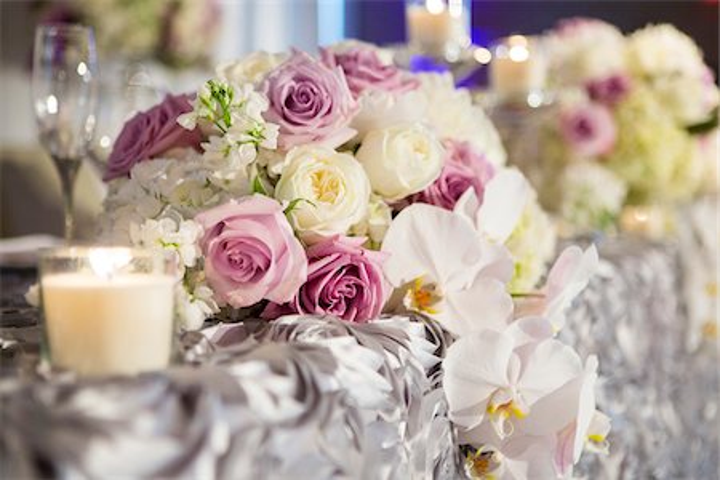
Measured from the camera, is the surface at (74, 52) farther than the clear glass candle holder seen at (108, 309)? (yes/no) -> yes
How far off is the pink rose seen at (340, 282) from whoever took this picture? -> 122.1 cm
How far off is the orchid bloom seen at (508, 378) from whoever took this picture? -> 122.4 cm
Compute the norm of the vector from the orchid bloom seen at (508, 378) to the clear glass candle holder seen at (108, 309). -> 33.1 cm
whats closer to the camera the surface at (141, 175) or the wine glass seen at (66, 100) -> the surface at (141, 175)
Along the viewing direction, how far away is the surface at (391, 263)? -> 126.4 cm
